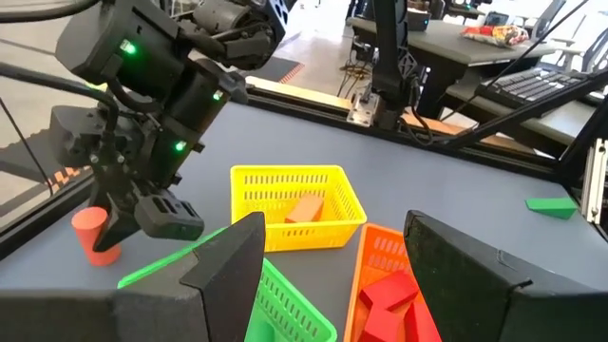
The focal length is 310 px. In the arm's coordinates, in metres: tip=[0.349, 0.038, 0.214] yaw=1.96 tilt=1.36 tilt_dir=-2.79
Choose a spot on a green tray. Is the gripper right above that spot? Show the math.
Green tray: pixel (286, 321)
Where the gripper would land: below the picture
Error right in the picture: about -0.001 m
Error up in the picture: about 0.086 m
Picture right, in the arm's axes = (cos(yaw), sin(yaw)) = (cos(1.96), sin(1.96)) = (-0.379, 0.925)
Picture up, in the arm's axes = (-sin(yaw), cos(yaw)) = (-0.925, -0.379)
Move = error right * picture right + error up * picture up = -0.001 * (-0.379, 0.925) + 0.086 * (-0.925, -0.379) = (-0.079, -0.034) m
Target = tip + move = (0.349, 0.038) + (-0.079, -0.034) = (0.270, 0.004) m
Distance to move = sqrt((-0.079)^2 + (-0.034)^2) = 0.086 m
Lined up (within 0.02 m)? 0.086 >= 0.02, so no
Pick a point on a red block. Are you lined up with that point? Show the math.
Red block: pixel (393, 290)
Where the gripper would land: below the picture
Error right in the picture: about 0.111 m
Error up in the picture: about 0.129 m
Picture right, in the arm's axes = (cos(yaw), sin(yaw)) = (cos(1.96), sin(1.96)) = (-0.379, 0.925)
Picture up, in the arm's axes = (-sin(yaw), cos(yaw)) = (-0.925, -0.379)
Move = error right * picture right + error up * picture up = 0.111 * (-0.379, 0.925) + 0.129 * (-0.925, -0.379) = (-0.161, 0.054) m
Target = tip + move = (0.349, 0.038) + (-0.161, 0.054) = (0.188, 0.092) m
Distance to move = sqrt((-0.161)^2 + 0.054^2) = 0.170 m
Lined up (within 0.02 m)? 0.170 >= 0.02, so no
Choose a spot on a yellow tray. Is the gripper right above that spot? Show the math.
Yellow tray: pixel (269, 186)
Where the gripper would land: below the picture
Error right in the picture: about -0.037 m
Error up in the picture: about 0.270 m
Picture right, in the arm's axes = (cos(yaw), sin(yaw)) = (cos(1.96), sin(1.96)) = (-0.379, 0.925)
Picture up, in the arm's axes = (-sin(yaw), cos(yaw)) = (-0.925, -0.379)
Move = error right * picture right + error up * picture up = -0.037 * (-0.379, 0.925) + 0.270 * (-0.925, -0.379) = (-0.236, -0.137) m
Target = tip + move = (0.349, 0.038) + (-0.236, -0.137) = (0.113, -0.099) m
Distance to move = sqrt((-0.236)^2 + (-0.137)^2) = 0.273 m
Lined up (within 0.02 m)? 0.273 >= 0.02, so no
